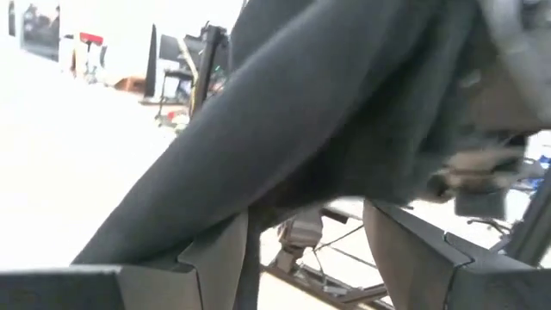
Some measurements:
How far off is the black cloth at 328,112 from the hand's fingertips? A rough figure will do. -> about 5 centimetres
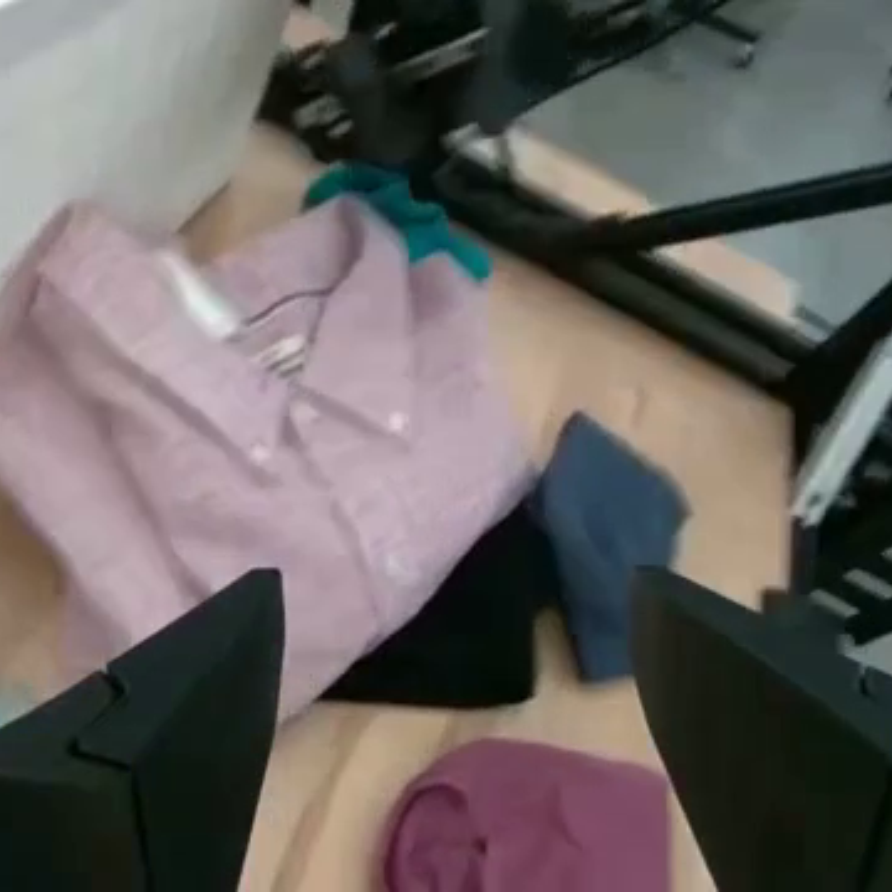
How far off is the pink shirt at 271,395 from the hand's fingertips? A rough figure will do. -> about 26 centimetres
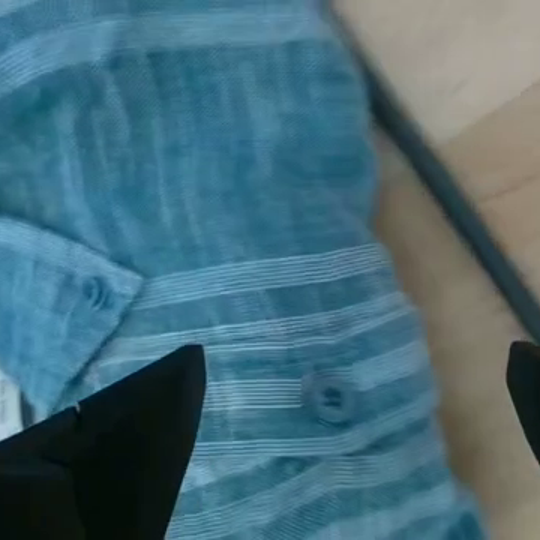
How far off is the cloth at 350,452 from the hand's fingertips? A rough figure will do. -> about 4 centimetres
